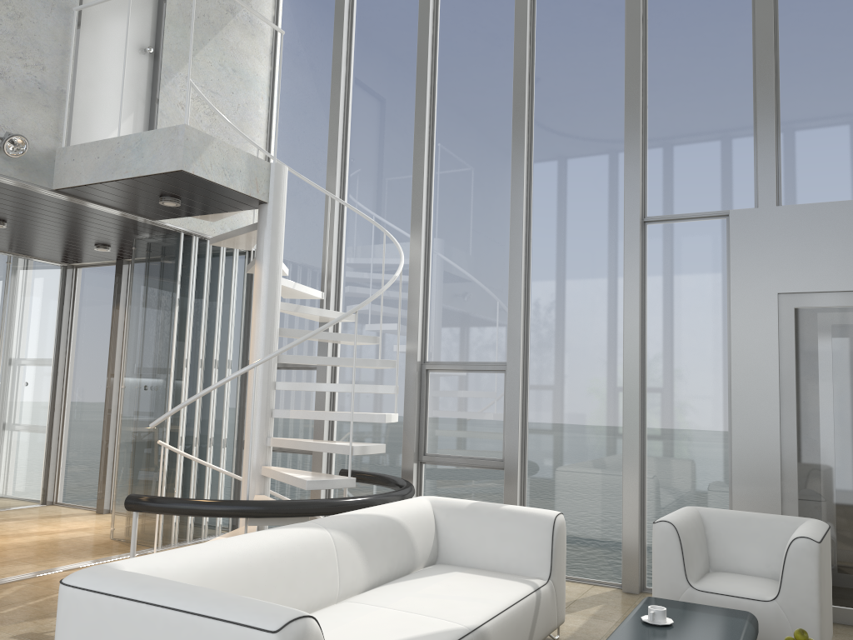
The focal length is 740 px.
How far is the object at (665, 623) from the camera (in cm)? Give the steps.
Opposite edges: (641, 619), (673, 622)
Real size ≈ 14.0 cm
Apparent size = √((673 − 641)² + (622 − 619)²) = 32 px
Distance from the camera = focal length × real size / apparent size = 740 × 14.0 / 32 = 323.8 cm
